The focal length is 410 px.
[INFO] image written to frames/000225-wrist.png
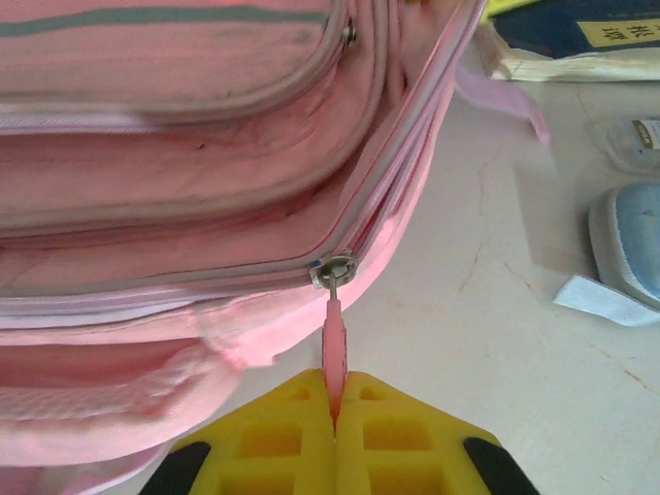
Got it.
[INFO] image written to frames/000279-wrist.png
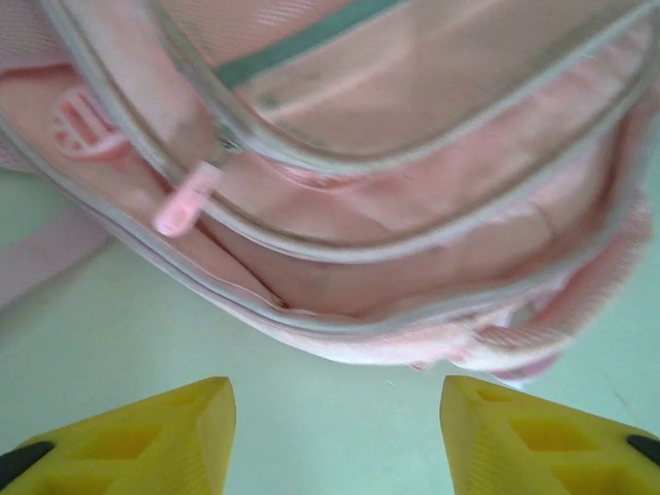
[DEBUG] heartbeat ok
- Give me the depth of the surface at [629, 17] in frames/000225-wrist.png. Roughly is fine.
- Measured from the camera, the surface at [629, 17] in frames/000225-wrist.png is 0.32 m away.
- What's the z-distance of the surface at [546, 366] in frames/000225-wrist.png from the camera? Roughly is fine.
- From where the picture was taken, the surface at [546, 366] in frames/000225-wrist.png is about 0.22 m away.
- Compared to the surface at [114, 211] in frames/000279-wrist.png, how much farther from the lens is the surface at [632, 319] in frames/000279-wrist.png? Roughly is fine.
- Compared with the surface at [114, 211] in frames/000279-wrist.png, the surface at [632, 319] in frames/000279-wrist.png is farther from the lens by 0.13 m.
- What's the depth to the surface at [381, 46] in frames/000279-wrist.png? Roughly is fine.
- From where the picture was taken, the surface at [381, 46] in frames/000279-wrist.png is about 0.14 m away.
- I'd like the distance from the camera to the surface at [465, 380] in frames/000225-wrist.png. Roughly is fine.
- Seen from the camera, the surface at [465, 380] in frames/000225-wrist.png lies at a depth of 0.21 m.
